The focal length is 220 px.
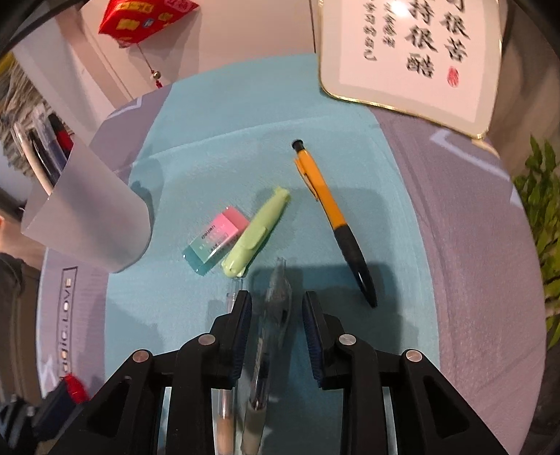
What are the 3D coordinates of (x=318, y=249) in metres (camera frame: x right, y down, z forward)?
(0.024, 0.014, 0.138)

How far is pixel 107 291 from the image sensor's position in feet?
0.48

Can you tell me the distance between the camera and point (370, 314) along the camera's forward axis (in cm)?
11.6

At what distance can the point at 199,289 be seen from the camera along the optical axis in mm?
137

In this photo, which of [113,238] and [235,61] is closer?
[113,238]

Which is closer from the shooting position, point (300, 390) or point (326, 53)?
point (300, 390)

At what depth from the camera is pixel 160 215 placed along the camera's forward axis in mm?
168

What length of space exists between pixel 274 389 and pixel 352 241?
0.10 meters

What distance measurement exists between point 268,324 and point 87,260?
0.475 feet

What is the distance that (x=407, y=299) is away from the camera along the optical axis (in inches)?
4.55

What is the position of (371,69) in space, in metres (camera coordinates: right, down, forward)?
(0.088, -0.153, 0.162)

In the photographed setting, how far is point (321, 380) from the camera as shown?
0.210ft

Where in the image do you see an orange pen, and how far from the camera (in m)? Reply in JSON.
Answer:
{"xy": [330, 217], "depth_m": 0.140}

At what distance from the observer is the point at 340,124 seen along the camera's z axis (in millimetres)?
181

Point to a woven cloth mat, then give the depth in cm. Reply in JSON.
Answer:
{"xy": [214, 112], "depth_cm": 21.6}

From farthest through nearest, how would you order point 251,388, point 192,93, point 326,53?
point 192,93 > point 326,53 > point 251,388

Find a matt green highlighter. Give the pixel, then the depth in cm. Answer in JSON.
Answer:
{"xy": [256, 234], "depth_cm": 13.6}

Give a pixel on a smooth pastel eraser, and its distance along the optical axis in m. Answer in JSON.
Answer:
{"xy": [216, 239], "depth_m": 0.138}

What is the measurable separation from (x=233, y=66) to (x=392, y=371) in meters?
0.38

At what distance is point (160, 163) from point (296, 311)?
0.19 metres

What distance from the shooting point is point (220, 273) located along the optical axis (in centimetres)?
14.0
